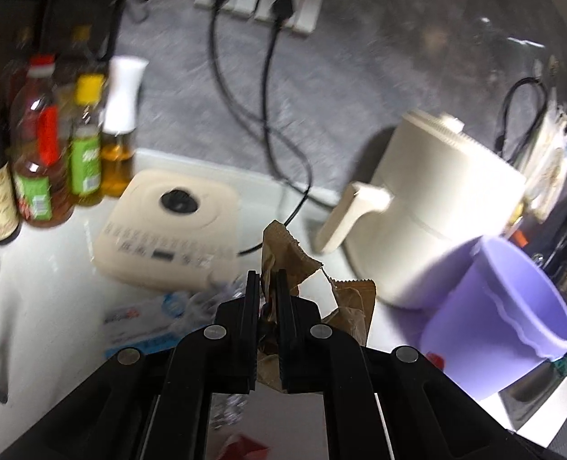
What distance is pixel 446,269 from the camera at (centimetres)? 33.2cm
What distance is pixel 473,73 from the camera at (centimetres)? 39.6cm
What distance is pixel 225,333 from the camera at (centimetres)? 8.0cm
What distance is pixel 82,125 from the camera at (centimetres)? 26.9cm
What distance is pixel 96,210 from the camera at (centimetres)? 34.0cm
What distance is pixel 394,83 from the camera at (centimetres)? 40.4cm
